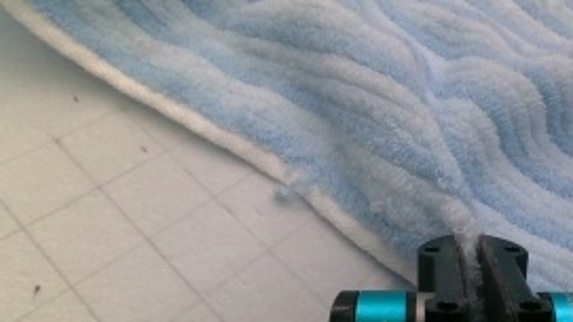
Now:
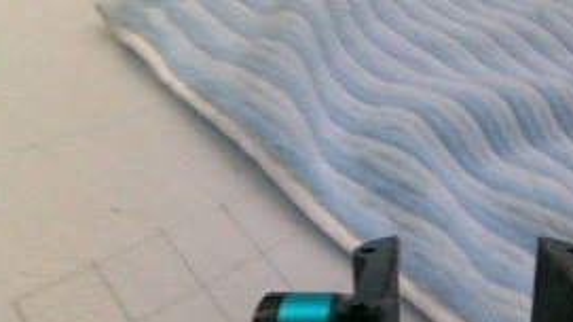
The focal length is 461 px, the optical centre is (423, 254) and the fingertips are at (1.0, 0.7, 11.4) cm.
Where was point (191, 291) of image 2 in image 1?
[7, 234]
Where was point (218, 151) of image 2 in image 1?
[56, 79]
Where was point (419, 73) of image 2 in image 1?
out of view
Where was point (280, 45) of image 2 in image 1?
out of view
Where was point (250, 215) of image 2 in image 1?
[88, 145]
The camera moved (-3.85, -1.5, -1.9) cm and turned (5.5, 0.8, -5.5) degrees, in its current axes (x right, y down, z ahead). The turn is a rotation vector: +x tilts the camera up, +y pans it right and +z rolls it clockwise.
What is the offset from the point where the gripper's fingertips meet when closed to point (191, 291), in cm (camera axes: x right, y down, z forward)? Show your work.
Match in image 1: (7, 234)
Lens distortion: small
With the camera's turn undone = (7, 234) rotated by (-5.5, -0.8, 5.5) degrees = (-1, 238)
Disparity in x = -1 - 191 = -192 px
Pixels from centre = -1 - 423 = -424 px
Depth = (focal length * move right - pixels from centre * move ahead) / disparity = (461 * (-3.85) - (-424) * (-1.9)) / (-192) = (-1774.85 - 805.6) / (-192) = -2580.45 / (-192) = 13.4 cm
Right of the camera = (x - centre x) * depth / focal length = (191 - 423) * 13.4 / 461 = -6.7 cm
Down from the camera = (y - centre y) * depth / focal length = (291 - 254) * 13.4 / 461 = 1.1 cm
From the fingertips = (right, down, depth) - fingertips = (-6.7, 1.1, 13.4) - (1.0, 0.7, 11.4) = (-7.7, 0.4, 2.0) cm
Would the fingertips close on that exact spot? no
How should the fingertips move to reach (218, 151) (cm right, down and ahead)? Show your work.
Match in image 1: (56, 79)
Lens distortion: small
With the camera's turn undone = (56, 79) rotated by (-5.5, -0.8, 5.5) degrees = (74, 93)
Disparity in x = 74 - 218 = -144 px
Pixels from centre = 74 - 423 = -349 px
Depth = (focal length * move right - pixels from centre * move ahead) / disparity = (461 * (-3.85) - (-349) * (-1.9)) / (-144) = (-1774.85 - 663.1) / (-144) = -2437.95 / (-144) = 16.9 cm
Right of the camera = (x - centre x) * depth / focal length = (218 - 423) * 16.9 / 461 = -7.5 cm
Down from the camera = (y - centre y) * depth / focal length = (151 - 254) * 16.9 / 461 = -3.8 cm
From the fingertips = (right, down, depth) - fingertips = (-7.5, -3.8, 16.9) - (1.0, 0.7, 11.4) = (-8.5, -4.5, 5.5) cm
Would the fingertips close on that exact spot? no
